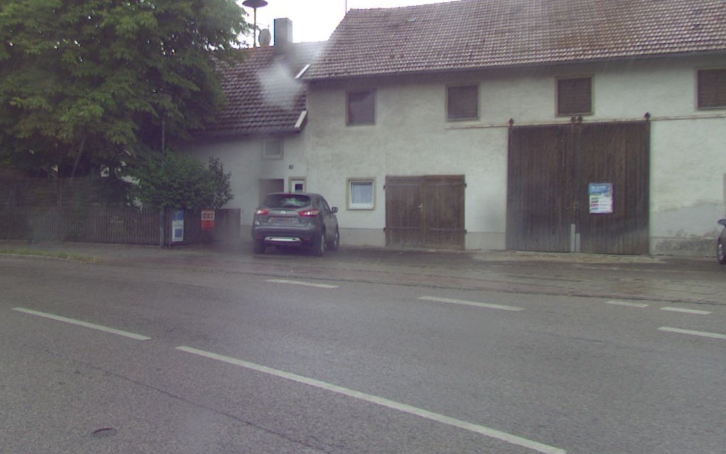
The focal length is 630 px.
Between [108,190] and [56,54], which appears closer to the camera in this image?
[56,54]

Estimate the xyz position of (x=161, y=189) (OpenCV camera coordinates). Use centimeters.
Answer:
(-540, -98, 1651)

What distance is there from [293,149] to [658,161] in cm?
1052

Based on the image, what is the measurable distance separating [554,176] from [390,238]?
5.00 metres

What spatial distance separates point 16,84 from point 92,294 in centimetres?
835

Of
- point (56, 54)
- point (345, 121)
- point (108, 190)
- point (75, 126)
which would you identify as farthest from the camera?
point (345, 121)

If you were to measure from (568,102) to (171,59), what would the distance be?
11691 millimetres

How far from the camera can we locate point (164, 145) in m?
18.9

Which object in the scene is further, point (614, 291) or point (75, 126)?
point (75, 126)

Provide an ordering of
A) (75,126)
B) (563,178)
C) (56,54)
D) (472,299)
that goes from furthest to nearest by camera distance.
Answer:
(563,178) > (56,54) > (75,126) > (472,299)

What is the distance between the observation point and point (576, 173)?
18.6 m

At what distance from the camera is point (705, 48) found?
1695cm

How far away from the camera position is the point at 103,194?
17407mm

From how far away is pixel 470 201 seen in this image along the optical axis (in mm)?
19424

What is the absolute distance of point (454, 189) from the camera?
19.5 m

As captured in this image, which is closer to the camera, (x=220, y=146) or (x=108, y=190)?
(x=108, y=190)

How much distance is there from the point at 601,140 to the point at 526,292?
9669 millimetres

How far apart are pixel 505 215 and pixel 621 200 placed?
3022 mm

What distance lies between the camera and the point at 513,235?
19.1 m

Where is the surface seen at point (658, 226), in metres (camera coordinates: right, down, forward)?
(7.81, -0.05, 18.19)

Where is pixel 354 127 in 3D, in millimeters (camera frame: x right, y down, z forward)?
(-296, -3090, 20223)

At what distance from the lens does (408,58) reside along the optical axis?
785 inches

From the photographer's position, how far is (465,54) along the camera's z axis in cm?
1943
